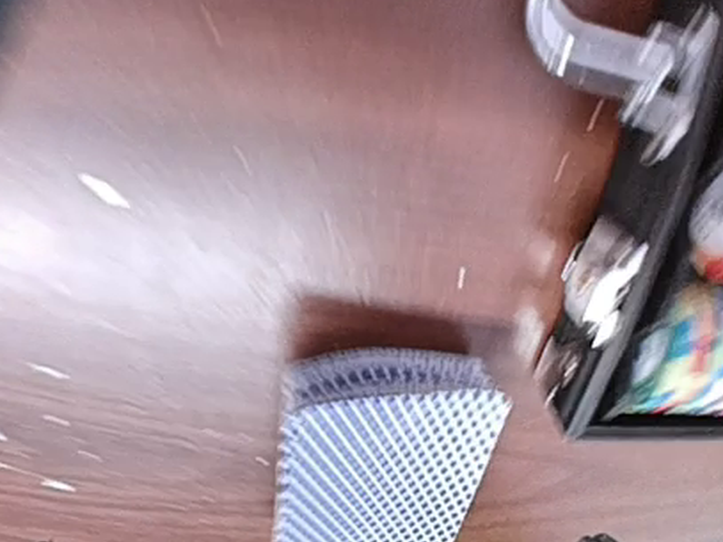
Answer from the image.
Can you tell me which is farther away, the chip case located at (661, 194) or the spot at (36, 502)?
The spot at (36, 502).

